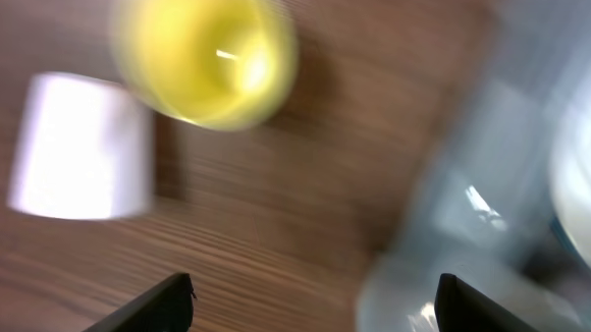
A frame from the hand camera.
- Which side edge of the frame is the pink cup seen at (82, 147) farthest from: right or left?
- right
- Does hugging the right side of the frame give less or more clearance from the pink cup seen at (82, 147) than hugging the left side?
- more
